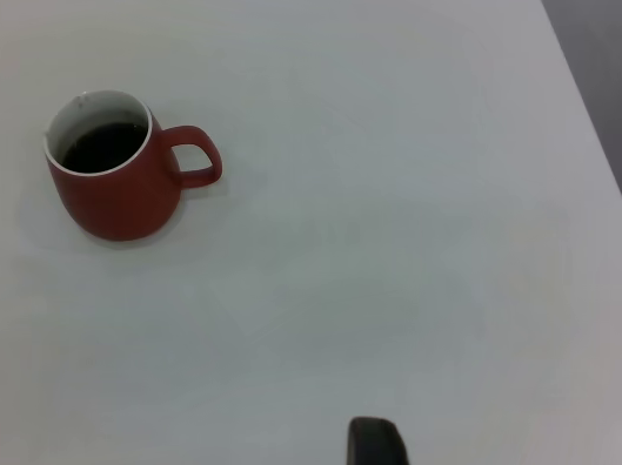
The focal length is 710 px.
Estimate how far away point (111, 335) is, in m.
0.530
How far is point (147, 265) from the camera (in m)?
0.558
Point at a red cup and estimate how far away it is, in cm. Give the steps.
Location: (126, 201)
Endpoints: (75, 99), (171, 214)
Size in the image = √((171 − 75)² + (214 − 99)²) = 150 px
True size ≈ 11.6 cm
Distance = focal length × true size / size in the image = 710 × 11.6 / 150 = 54.9 cm
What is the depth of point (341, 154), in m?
0.597
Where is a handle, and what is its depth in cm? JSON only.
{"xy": [181, 135], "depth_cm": 55.3}
